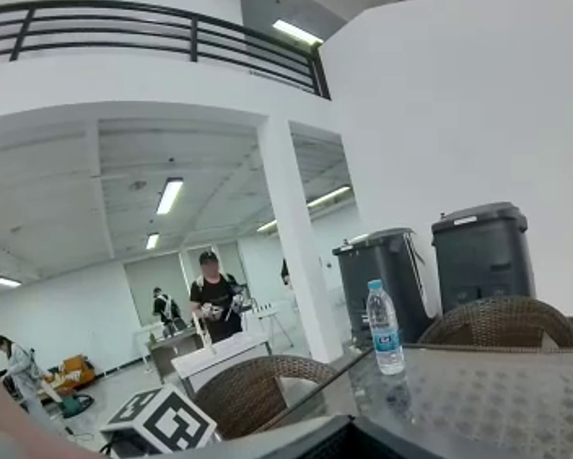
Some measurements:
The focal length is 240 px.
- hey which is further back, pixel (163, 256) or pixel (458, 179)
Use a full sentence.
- Of pixel (163, 256) and pixel (458, 179), the one with the larger depth is pixel (163, 256).
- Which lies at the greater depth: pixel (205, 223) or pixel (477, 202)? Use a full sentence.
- Ranking pixel (205, 223) and pixel (477, 202) by depth, the farther comes out as pixel (205, 223).
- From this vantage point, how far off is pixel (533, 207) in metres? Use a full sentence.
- Pixel (533, 207) is at a depth of 1.17 metres.
